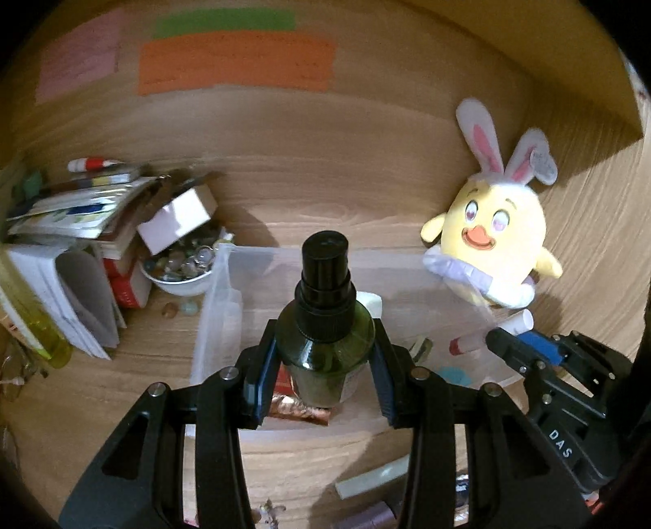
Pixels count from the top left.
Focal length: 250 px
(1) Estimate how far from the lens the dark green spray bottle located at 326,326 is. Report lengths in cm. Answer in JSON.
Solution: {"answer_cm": 8.1}
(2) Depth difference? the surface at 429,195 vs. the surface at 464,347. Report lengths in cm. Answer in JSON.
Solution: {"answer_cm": 16.8}
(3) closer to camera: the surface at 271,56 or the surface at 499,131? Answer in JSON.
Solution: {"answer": "surface at 271,56"}
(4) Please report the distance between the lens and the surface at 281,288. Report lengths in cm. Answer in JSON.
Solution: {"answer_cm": 25.7}
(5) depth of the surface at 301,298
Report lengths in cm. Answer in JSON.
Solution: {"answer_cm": 8.1}
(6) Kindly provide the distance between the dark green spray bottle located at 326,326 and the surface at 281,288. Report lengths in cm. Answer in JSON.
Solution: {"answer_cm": 18.2}
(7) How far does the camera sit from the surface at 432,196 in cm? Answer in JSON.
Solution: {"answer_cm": 34.1}
